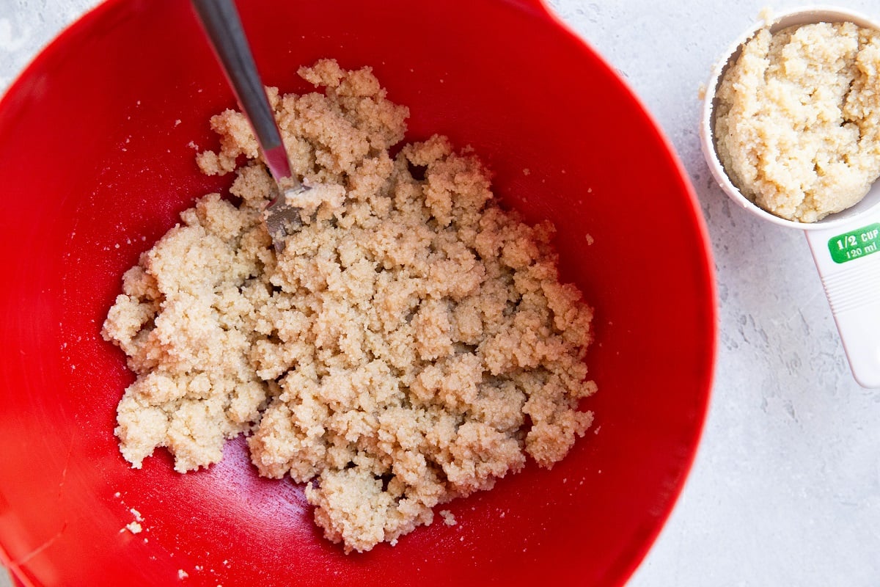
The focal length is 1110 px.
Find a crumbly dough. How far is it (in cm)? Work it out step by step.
Pixel: (353, 321)
Opposite edges: (131, 268), (592, 384)
Size in pixels = √((592 − 131)² + (384 − 268)²) = 475 px
Real size ≈ 17.0 cm
Distance from the camera = focal length × real size ÷ size in pixels = 1110 × 17.0 ÷ 475 = 39.7 cm
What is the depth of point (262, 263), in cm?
40.9
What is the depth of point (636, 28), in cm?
41.3
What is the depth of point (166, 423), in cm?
39.5
